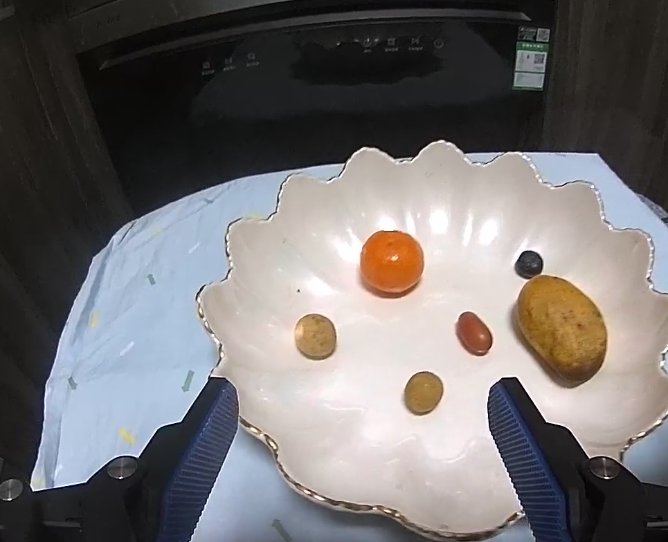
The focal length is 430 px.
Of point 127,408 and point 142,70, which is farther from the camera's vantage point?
point 142,70

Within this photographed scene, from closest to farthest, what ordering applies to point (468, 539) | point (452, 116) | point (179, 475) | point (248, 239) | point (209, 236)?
point (179, 475), point (468, 539), point (248, 239), point (209, 236), point (452, 116)

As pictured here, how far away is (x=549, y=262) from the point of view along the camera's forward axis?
289 millimetres

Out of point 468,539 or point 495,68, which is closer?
point 468,539

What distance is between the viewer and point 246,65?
17.49 inches

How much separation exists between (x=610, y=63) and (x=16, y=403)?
0.813 metres

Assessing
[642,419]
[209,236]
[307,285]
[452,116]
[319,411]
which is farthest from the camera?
[452,116]

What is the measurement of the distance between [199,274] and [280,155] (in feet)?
0.827

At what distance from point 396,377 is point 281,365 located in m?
0.071

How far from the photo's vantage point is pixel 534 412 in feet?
0.295

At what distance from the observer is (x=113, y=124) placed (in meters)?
0.482

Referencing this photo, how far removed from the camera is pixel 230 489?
215mm

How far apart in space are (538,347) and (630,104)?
461 mm

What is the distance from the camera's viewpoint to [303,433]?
8.33 inches

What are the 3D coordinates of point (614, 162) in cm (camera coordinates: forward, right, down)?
(52.8, 42.1, -16.7)

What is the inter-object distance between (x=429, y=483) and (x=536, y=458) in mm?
135

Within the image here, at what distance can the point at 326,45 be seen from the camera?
0.430 metres

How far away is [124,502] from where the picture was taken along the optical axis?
6.4 centimetres

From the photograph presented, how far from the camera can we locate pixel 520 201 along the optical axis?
304 mm

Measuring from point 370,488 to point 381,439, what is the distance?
0.047 meters

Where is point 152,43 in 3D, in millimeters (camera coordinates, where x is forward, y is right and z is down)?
(413, -216, -264)

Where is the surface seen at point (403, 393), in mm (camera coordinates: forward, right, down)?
(243, 41, 73)
